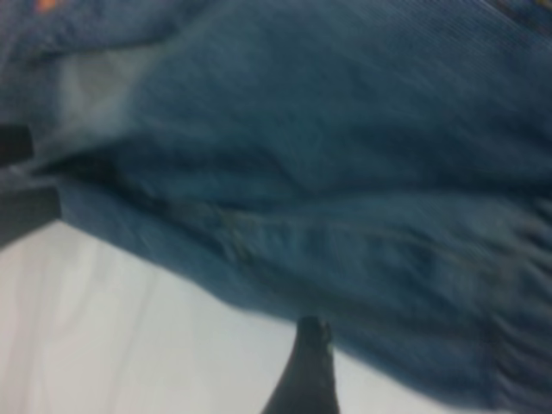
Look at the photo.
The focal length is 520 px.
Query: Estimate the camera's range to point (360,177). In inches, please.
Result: about 9.4 inches
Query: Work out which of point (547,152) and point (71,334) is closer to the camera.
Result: point (547,152)
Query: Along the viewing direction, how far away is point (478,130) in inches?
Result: about 8.1 inches
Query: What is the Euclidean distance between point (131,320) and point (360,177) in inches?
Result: about 8.7 inches
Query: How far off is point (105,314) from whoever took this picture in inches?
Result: about 15.7 inches
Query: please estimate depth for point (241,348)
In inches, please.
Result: about 12.3 inches
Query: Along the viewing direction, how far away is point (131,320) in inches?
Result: about 14.9 inches
